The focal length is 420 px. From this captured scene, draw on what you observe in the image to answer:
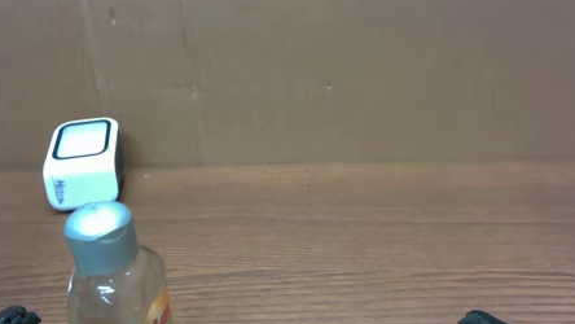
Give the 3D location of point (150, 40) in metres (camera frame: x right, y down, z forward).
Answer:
(-0.193, -0.170, 0.583)

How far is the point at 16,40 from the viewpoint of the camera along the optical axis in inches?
23.28

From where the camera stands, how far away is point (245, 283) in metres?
0.392

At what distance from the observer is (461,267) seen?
1.327 feet

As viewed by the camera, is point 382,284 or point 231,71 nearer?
point 382,284

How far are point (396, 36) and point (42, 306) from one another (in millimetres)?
513

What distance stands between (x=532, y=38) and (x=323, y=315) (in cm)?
45.0

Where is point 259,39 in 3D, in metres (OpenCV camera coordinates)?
(-0.039, -0.166, 0.575)

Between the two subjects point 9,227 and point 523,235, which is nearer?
point 523,235

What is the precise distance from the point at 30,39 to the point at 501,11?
64.2cm

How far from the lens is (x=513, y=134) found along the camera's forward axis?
611mm

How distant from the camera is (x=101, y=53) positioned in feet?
1.945

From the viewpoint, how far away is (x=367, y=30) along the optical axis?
1.850ft

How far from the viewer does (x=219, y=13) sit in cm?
56.4

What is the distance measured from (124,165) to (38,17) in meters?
0.246

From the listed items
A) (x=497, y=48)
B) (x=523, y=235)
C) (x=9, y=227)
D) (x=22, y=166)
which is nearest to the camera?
(x=523, y=235)

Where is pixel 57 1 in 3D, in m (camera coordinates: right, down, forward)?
(-0.320, -0.223, 0.566)

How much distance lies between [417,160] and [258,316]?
14.92 inches

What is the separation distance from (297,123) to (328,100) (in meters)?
0.056

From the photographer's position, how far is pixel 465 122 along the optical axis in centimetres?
60.7

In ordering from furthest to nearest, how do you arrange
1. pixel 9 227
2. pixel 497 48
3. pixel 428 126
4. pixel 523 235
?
pixel 428 126
pixel 497 48
pixel 9 227
pixel 523 235

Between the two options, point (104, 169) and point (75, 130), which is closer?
point (104, 169)

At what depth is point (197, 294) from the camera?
0.378m
